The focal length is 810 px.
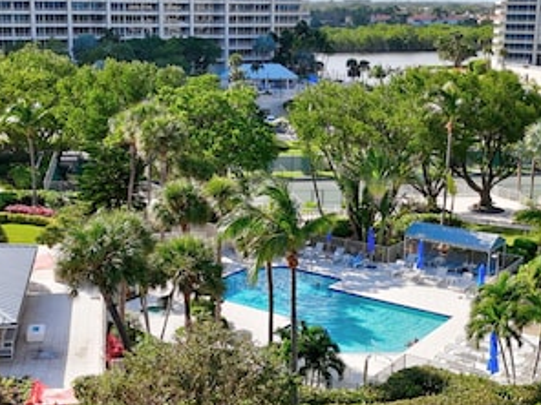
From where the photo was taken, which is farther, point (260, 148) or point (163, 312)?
point (260, 148)

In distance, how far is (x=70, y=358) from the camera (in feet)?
98.4

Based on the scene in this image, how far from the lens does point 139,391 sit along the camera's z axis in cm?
1801

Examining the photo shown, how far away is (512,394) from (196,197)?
13.7 m

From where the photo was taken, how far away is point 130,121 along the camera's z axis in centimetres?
4084

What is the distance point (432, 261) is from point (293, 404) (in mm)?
20469

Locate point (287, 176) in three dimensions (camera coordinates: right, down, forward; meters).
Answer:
(1.36, -2.11, 64.24)

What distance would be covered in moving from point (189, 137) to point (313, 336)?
17.3 metres

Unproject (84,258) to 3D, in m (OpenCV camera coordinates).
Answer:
(-5.88, 1.76, 25.46)

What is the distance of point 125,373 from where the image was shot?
19.0 m

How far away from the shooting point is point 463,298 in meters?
37.8

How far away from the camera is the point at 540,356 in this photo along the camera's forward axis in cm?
2950

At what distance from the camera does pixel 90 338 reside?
31.9 meters

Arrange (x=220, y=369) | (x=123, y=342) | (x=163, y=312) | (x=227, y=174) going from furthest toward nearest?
(x=227, y=174) → (x=163, y=312) → (x=123, y=342) → (x=220, y=369)

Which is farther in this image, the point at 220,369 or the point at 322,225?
the point at 322,225

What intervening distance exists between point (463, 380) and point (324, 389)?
442 centimetres

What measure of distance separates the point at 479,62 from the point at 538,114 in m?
6.28

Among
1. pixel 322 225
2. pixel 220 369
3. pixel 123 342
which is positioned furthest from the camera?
pixel 123 342

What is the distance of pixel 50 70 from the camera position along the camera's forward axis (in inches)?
2821

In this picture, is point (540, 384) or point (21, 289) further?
point (21, 289)

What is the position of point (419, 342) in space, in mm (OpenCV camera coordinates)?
(5900, 5546, 32452)

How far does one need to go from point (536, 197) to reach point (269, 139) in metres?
21.4

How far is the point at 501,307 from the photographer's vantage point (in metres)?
26.2
